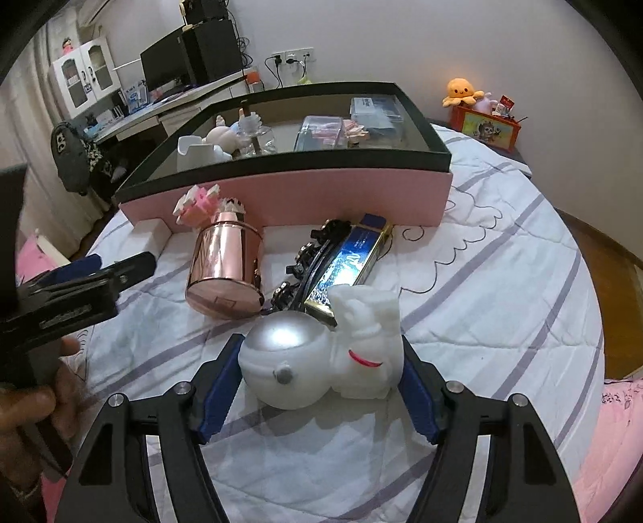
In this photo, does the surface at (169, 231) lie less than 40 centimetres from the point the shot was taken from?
Yep
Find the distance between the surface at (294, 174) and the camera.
14.7 centimetres
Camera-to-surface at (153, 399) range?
6.6 centimetres
